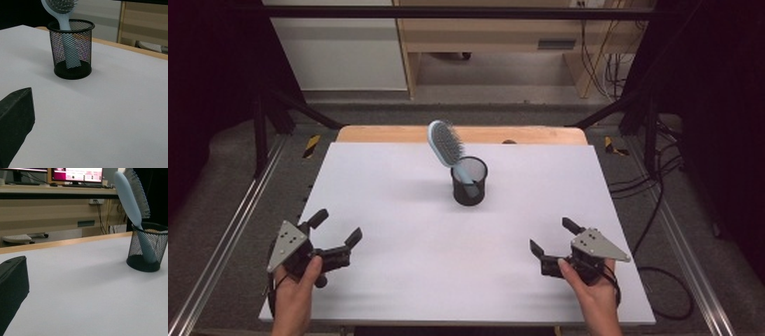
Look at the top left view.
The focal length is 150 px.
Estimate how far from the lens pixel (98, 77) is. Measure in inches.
13 in
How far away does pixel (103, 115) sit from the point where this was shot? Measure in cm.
23 cm
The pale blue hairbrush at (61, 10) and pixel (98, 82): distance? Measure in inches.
6 in
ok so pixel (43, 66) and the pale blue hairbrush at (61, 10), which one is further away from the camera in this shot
Pixel (43, 66)
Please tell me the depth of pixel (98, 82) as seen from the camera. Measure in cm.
30 cm
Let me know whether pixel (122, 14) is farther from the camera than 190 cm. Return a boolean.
False
